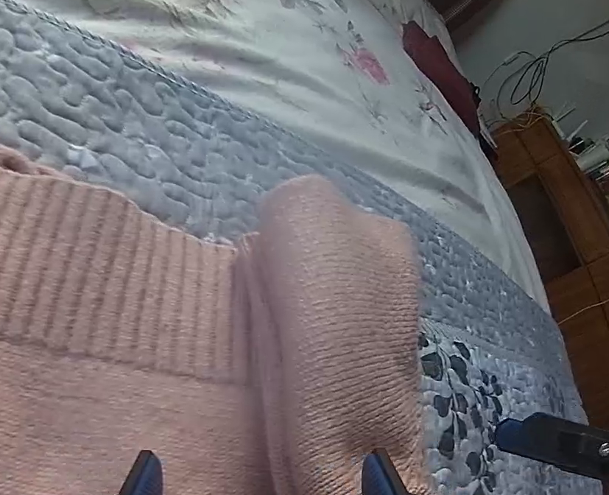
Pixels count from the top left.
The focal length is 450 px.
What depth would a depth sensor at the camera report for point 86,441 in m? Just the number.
0.135
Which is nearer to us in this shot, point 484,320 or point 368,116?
point 484,320
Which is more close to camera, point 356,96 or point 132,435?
point 132,435
